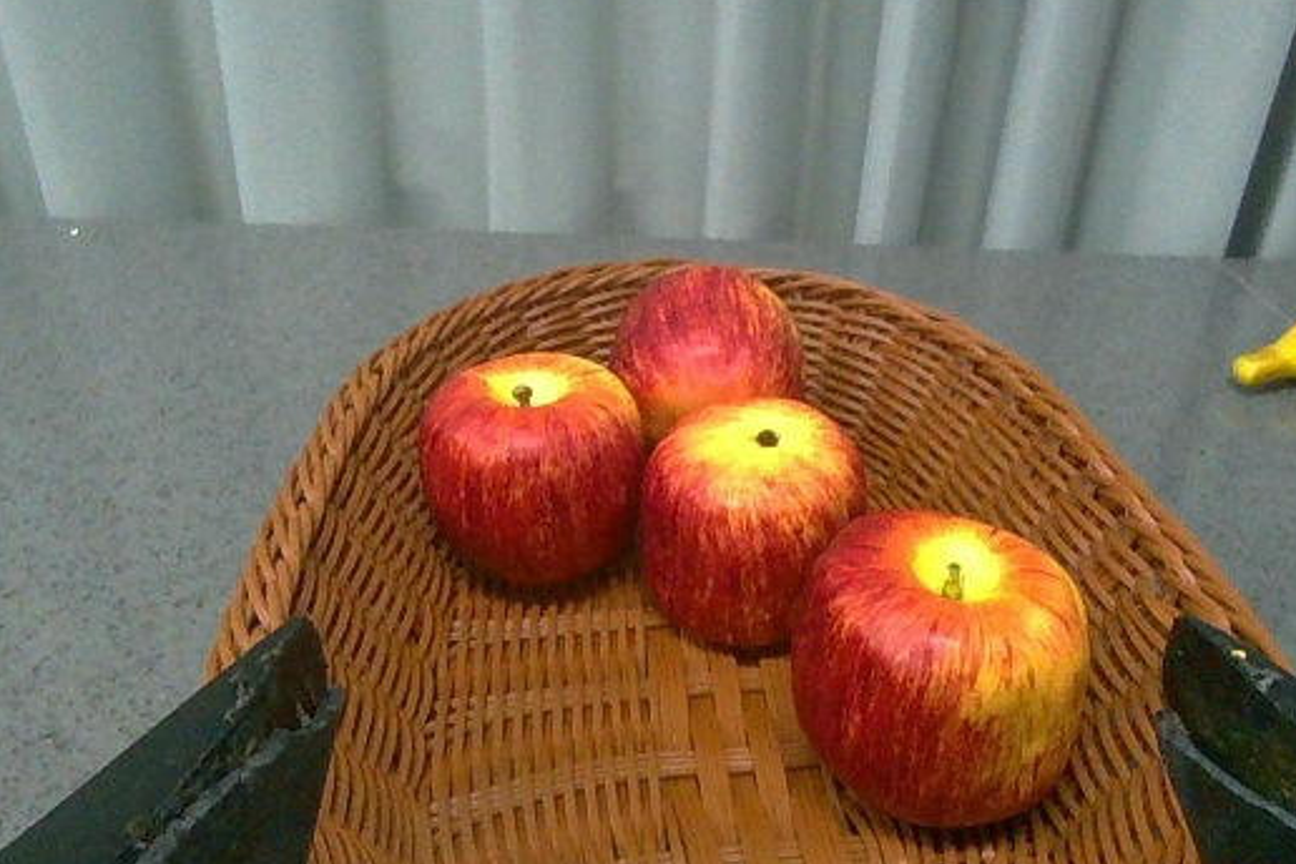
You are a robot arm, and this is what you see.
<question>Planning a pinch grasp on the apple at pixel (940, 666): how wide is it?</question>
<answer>2.6 inches</answer>
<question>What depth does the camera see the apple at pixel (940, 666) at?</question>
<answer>8.4 inches</answer>
